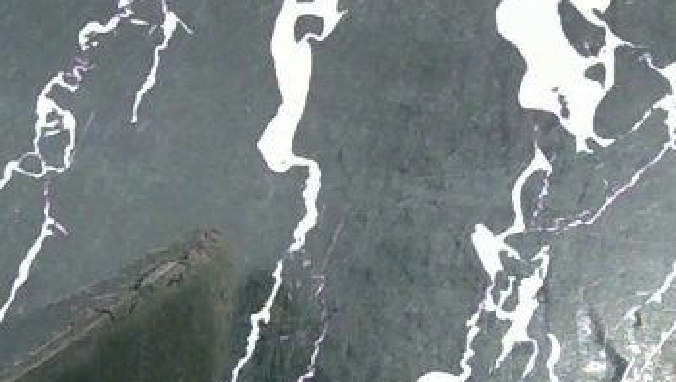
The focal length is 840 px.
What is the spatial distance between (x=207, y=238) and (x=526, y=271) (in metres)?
0.057

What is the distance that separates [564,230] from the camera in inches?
5.98

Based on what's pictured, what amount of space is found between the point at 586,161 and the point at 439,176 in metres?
0.028

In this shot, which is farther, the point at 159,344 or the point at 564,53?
the point at 564,53

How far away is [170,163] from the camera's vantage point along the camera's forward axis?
0.574 feet

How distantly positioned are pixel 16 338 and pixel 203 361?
4.3 cm

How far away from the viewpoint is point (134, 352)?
0.115m

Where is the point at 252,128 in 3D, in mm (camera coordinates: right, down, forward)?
(-16, -13, 173)

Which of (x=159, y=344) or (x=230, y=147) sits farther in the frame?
(x=230, y=147)

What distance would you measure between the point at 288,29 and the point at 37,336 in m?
0.093

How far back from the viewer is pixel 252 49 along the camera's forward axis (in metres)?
0.179

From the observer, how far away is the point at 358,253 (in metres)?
0.160

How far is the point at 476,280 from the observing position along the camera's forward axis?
153 mm

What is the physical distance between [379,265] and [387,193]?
1.4 centimetres

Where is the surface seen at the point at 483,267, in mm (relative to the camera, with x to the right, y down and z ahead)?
(27, 14, 154)

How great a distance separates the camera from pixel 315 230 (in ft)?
0.536

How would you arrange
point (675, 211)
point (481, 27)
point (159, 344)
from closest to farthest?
point (159, 344) < point (675, 211) < point (481, 27)

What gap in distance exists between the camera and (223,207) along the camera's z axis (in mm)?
169

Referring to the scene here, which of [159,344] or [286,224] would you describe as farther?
[286,224]

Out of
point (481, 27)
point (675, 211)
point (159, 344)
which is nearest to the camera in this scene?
point (159, 344)

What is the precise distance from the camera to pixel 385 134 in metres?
0.166

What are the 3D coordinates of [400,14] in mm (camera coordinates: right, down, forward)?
(13, -37, 173)

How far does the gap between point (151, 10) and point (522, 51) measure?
8.0cm
